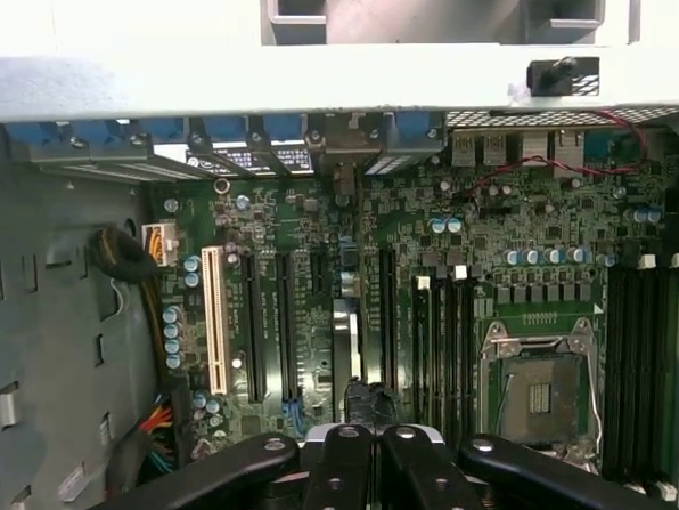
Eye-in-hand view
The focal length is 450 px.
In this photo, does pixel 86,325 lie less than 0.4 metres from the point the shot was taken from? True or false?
True.
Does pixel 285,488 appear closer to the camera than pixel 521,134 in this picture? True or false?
True.
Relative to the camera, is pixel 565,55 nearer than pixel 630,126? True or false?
True.
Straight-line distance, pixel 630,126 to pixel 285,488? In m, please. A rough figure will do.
About 0.25 metres.
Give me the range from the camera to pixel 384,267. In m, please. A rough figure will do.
About 0.27 metres.
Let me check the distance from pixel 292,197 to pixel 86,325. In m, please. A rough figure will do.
About 0.13 metres.
